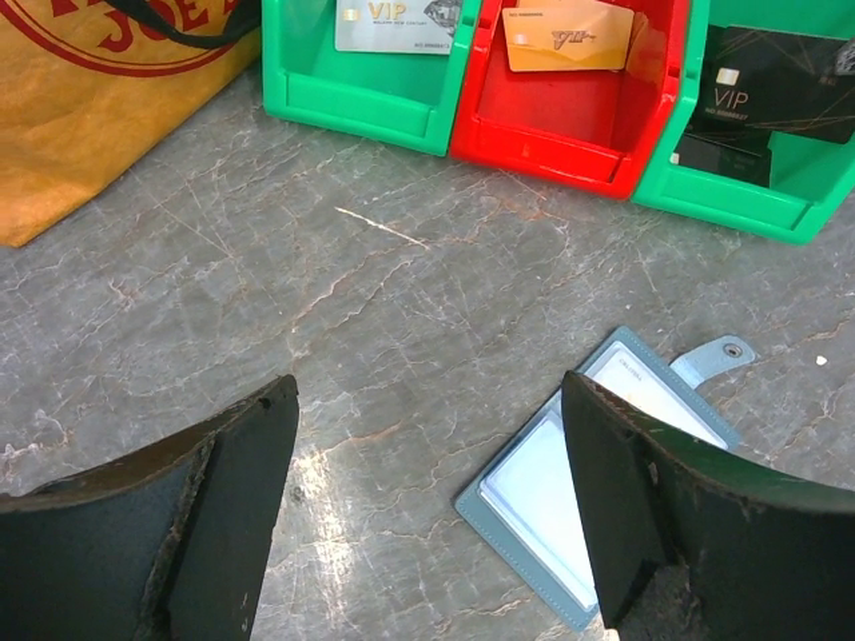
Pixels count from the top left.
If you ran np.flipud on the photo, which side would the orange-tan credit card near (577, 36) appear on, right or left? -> right
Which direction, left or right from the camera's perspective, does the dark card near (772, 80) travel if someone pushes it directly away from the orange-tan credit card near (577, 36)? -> right
